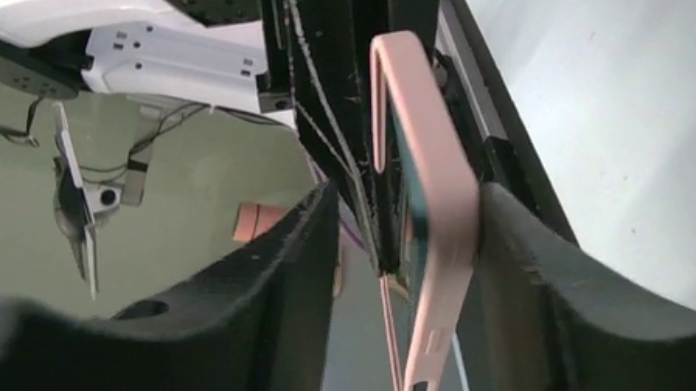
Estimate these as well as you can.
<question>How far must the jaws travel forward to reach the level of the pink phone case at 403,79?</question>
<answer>For the fingertips to be even with the pink phone case at 403,79, the arm must advance 2.6 cm.</answer>
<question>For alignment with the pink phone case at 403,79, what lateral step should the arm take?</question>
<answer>The left-right offset of the pink phone case at 403,79 with respect to the end effector is 0.1 cm left.</answer>
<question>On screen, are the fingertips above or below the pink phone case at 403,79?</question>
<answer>The fingertips appear below the pink phone case at 403,79 in the picture.</answer>
